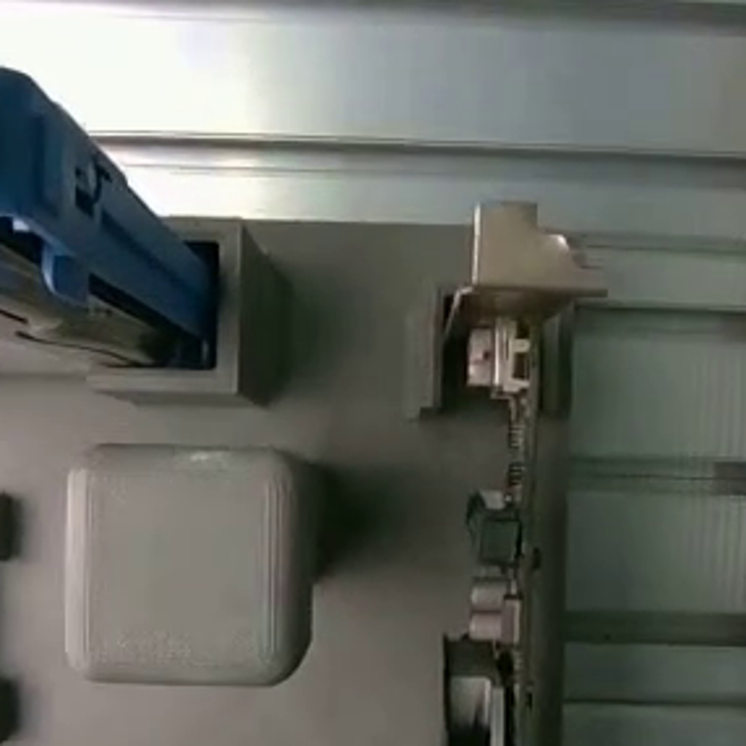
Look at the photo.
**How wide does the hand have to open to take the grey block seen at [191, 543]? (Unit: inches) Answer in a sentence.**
From the image, the width of the grey block seen at [191, 543] is estimated at 1.2 inches.

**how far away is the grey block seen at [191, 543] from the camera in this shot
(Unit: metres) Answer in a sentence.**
The grey block seen at [191, 543] has a depth from the camera of 0.122 metres.

